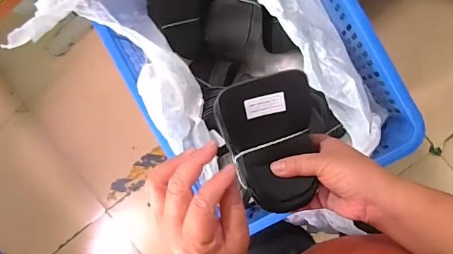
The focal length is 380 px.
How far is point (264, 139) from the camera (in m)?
0.37
